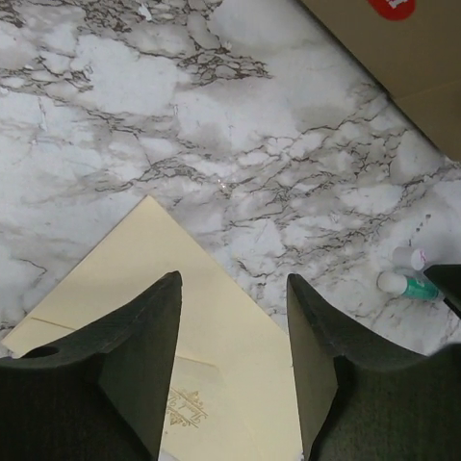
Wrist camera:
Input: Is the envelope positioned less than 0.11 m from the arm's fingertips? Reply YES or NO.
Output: NO
